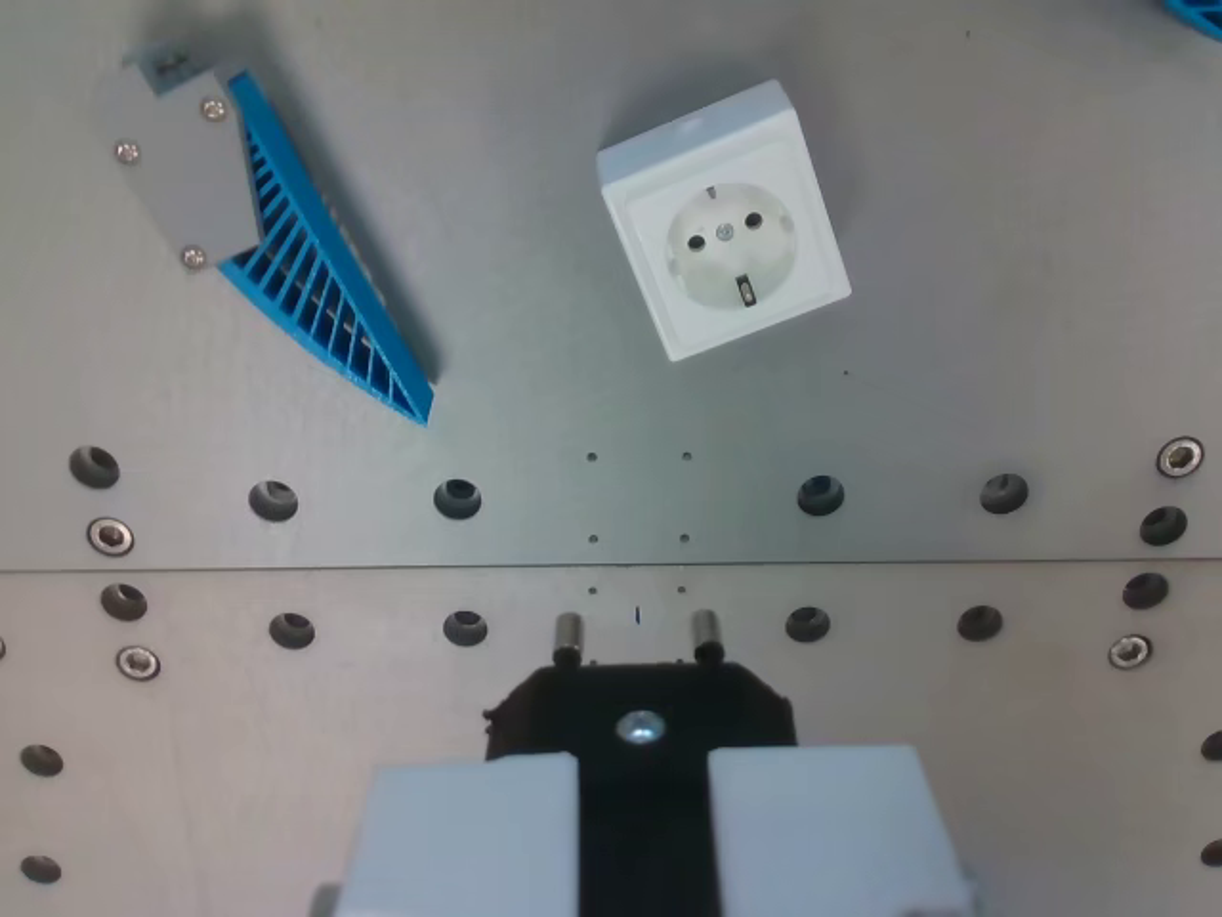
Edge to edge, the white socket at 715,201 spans 6 centimetres.
